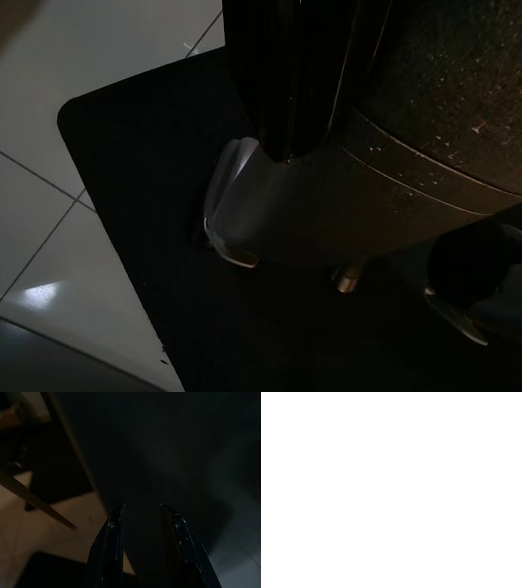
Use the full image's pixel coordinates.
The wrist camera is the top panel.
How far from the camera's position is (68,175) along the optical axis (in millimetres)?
556

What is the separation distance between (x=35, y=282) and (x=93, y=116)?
0.27m

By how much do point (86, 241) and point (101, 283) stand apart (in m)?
0.07

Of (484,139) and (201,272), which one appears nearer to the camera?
(484,139)

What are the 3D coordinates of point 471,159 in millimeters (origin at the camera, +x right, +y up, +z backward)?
(57, 10, -98)

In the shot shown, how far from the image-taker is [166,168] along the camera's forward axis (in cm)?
58.5

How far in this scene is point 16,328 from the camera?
499 mm

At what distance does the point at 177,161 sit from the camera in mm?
589

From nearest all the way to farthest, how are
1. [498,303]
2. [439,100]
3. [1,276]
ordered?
[439,100], [498,303], [1,276]

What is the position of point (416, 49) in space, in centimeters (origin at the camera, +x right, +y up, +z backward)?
(3.6, 3.4, -8.4)

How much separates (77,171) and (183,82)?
0.726 ft

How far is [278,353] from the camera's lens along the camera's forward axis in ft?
1.90

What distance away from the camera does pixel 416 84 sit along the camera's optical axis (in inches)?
3.48

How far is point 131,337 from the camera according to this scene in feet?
1.76

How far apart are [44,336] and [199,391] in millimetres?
239

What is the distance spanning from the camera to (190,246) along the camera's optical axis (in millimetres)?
577

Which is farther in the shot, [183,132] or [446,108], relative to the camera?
[183,132]
